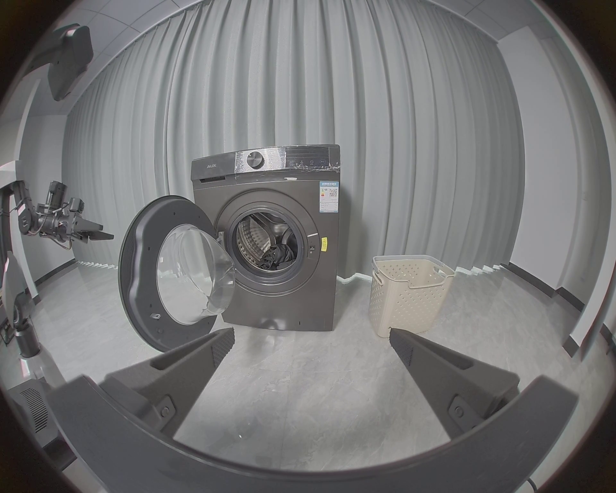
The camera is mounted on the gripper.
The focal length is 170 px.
Question: Does this frame include the basket?
Answer: Yes.

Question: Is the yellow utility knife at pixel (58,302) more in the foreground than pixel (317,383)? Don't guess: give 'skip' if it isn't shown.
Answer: skip

Question: How do pixel (395,232) and pixel (349,158) compare, which is closer to the camera? Answer in a sentence.
Answer: Of the two, pixel (395,232) and pixel (349,158), the one nearest the camera is pixel (349,158).

